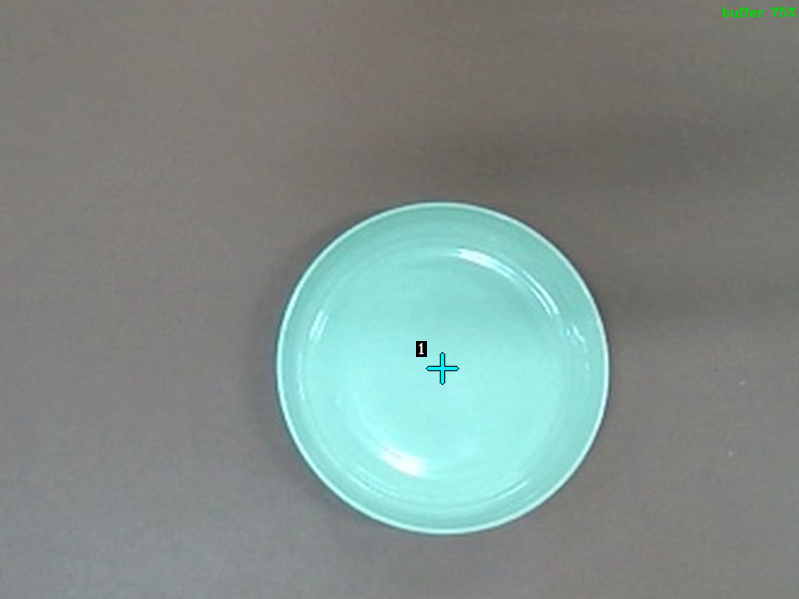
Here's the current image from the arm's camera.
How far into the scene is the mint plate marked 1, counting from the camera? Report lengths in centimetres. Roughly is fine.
approximately 58 cm
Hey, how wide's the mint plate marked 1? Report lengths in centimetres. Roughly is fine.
approximately 20 cm
